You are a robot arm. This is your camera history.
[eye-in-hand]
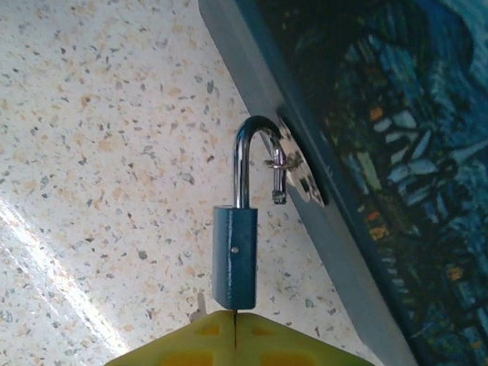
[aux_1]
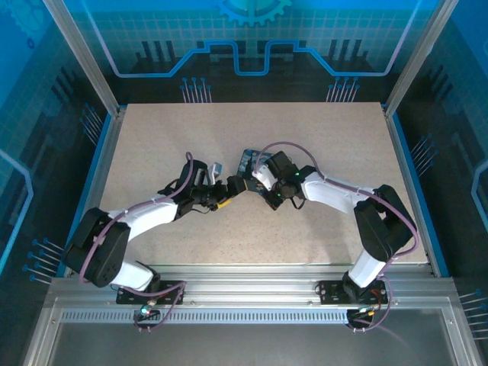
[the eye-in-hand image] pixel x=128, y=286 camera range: 0.144 m
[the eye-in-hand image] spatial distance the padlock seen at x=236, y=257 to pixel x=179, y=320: 0.075 m
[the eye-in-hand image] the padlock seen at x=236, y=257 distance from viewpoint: 0.084 m
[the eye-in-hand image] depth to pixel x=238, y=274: 0.084 m
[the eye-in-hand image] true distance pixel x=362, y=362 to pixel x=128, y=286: 0.105 m
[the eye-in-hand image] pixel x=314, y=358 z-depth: 0.068 m
